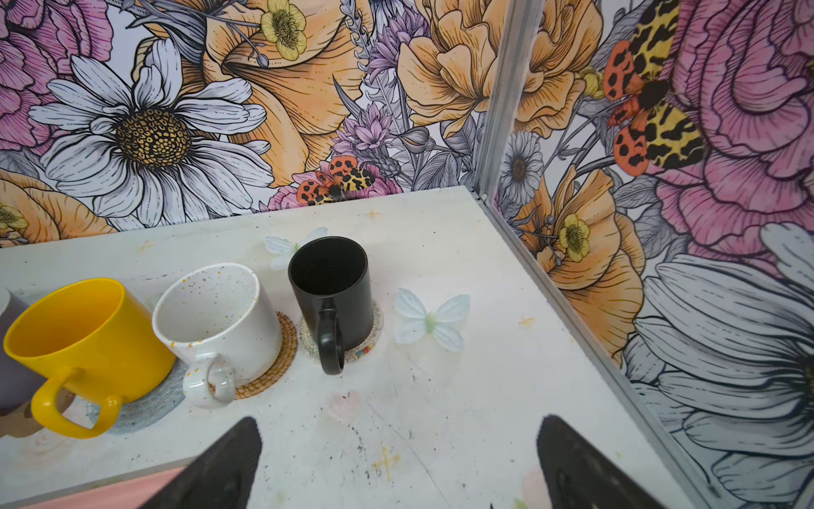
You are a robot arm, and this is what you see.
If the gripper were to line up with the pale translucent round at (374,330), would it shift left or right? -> Left
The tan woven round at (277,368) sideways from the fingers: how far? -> 13.4 centimeters left
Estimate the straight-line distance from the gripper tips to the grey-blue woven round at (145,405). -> 33.6 centimeters
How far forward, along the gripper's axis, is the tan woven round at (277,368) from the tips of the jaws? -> 18.0 centimeters
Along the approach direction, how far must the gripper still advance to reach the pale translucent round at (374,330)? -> 22.1 centimeters
